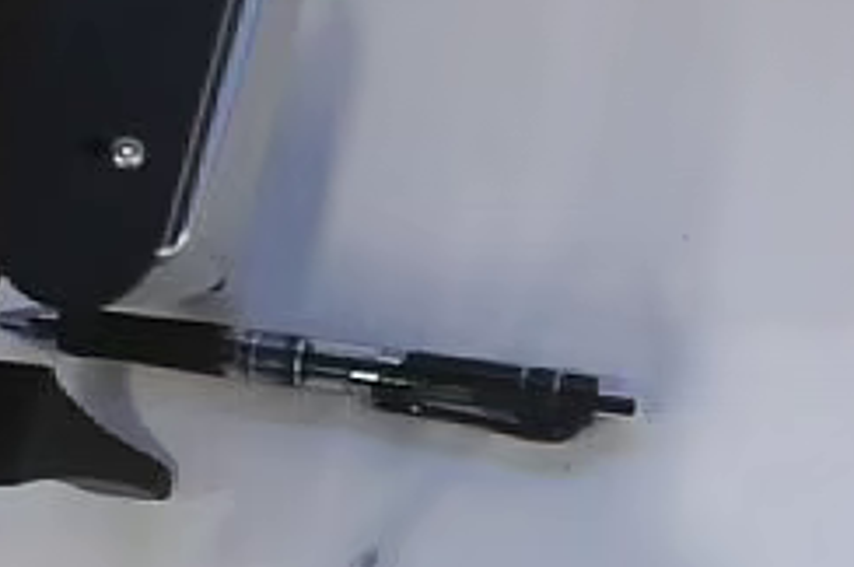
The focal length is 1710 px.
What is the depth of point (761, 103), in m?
0.39
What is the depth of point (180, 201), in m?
0.23
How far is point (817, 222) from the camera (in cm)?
38.4
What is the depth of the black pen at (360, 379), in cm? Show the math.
True span ≈ 14.4 cm
Edge pixels: (10, 332), (631, 416)
Span in pixels = √((631 − 10)² + (416 − 332)²) = 627 px
Distance = focal length × true span / span in pixels = 1710 × 14.4 / 627 = 39.3 cm
